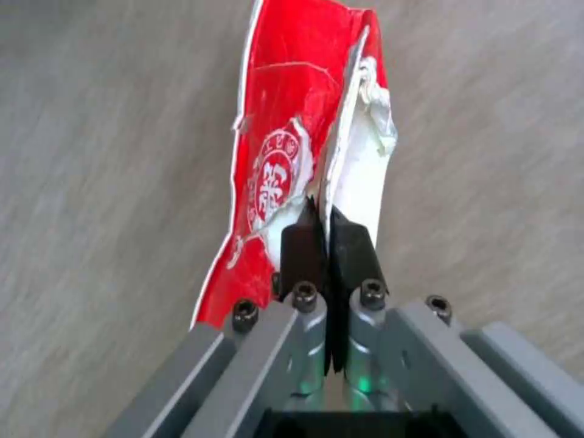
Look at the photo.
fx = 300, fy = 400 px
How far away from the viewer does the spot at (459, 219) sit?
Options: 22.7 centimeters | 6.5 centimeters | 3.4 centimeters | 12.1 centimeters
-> 22.7 centimeters
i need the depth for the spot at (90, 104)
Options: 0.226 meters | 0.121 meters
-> 0.226 meters
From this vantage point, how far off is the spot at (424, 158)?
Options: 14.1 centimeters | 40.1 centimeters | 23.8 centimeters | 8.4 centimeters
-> 23.8 centimeters
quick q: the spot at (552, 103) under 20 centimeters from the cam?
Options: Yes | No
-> No
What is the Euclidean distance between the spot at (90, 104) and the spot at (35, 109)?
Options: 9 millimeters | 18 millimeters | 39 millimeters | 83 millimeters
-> 39 millimeters
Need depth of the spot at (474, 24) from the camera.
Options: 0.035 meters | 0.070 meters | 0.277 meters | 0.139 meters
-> 0.277 meters
